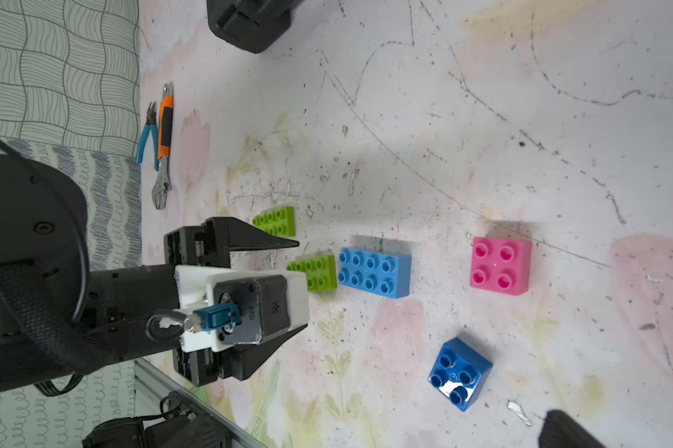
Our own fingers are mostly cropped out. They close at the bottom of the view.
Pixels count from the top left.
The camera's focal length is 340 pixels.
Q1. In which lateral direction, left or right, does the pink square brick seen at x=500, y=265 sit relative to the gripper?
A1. Right

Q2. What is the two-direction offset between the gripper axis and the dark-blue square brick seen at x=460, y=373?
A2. 0.057 m right, 0.090 m down

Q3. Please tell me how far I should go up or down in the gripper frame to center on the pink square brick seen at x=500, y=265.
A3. 0.020 m down

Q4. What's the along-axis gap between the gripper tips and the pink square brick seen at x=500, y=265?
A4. 0.122 m

